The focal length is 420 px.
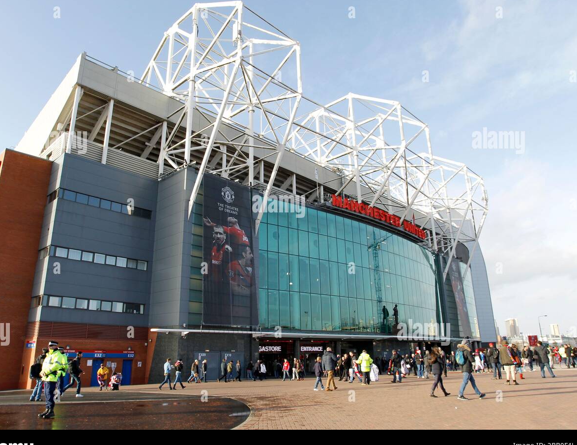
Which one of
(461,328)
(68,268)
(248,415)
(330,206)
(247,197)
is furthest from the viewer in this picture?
(461,328)

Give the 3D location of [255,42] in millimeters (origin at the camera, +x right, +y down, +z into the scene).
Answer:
(-2562, -13856, 32124)

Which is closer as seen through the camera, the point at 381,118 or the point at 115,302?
the point at 115,302

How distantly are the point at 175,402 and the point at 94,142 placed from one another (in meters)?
25.6

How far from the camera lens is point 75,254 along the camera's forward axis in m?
27.1

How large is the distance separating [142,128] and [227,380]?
21505mm

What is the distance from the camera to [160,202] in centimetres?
3201

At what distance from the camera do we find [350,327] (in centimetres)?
3966

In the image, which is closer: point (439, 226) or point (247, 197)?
point (247, 197)

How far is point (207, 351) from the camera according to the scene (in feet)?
90.7

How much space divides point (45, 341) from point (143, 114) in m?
18.2

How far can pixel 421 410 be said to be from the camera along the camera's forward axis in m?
10.4

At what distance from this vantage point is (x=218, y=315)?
93.7ft

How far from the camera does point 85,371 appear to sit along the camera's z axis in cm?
2524

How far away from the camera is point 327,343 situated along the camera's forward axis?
3911cm

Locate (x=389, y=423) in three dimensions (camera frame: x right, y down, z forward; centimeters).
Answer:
(205, 409, 845)

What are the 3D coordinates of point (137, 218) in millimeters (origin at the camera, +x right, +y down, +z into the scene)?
(-11290, -331, 30871)

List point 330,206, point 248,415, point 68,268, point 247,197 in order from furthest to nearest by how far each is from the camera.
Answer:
point 330,206 > point 247,197 > point 68,268 > point 248,415

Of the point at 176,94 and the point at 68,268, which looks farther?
the point at 176,94

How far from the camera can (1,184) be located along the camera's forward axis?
1043 inches

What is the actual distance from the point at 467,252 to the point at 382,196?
111 feet

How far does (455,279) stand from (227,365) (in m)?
45.2
